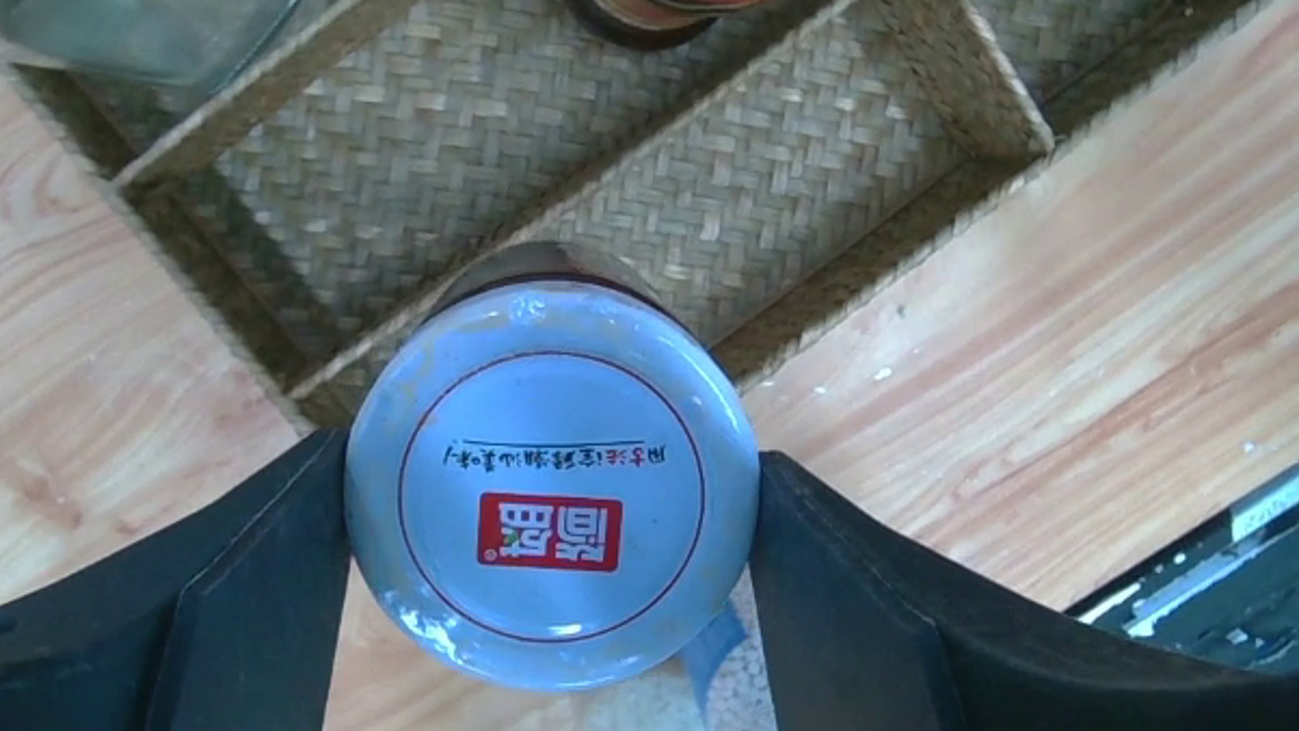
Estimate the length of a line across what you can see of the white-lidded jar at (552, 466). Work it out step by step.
Physical span ≈ 6.2 cm
Endpoints: (537, 689), (566, 279)
Span in the image = √((566 − 537)² + (689 − 279)²) = 411 px
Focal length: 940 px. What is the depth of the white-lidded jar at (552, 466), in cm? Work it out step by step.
Depth = focal length × physical span / span in the image = 940 × 6.2 / 411 = 14.2 cm
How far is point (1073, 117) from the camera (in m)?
0.31
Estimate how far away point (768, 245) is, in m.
0.36
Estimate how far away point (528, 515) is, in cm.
13.4
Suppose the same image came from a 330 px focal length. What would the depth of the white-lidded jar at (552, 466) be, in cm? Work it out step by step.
Depth = focal length × physical span / span in the image = 330 × 6.2 / 411 = 5.0 cm
